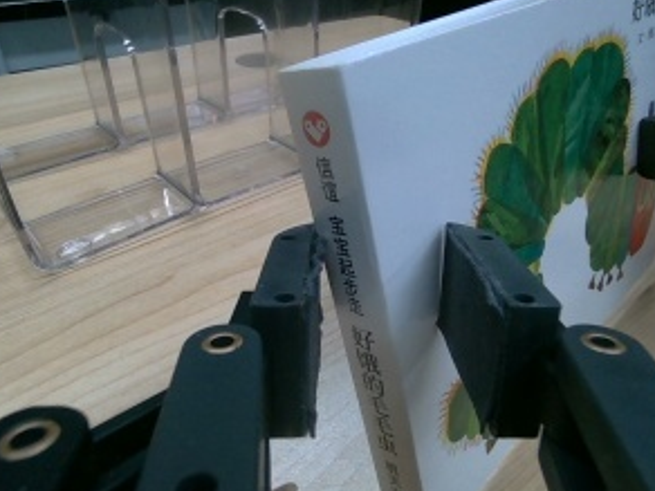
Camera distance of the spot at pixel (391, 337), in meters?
0.093 meters

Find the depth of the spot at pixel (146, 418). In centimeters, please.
6.6 centimeters

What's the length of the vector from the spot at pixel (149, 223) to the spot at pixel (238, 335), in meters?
0.201 meters

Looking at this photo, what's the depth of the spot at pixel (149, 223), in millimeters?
253 millimeters

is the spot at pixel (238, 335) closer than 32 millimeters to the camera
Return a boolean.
false

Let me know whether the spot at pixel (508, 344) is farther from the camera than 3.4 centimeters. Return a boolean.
true

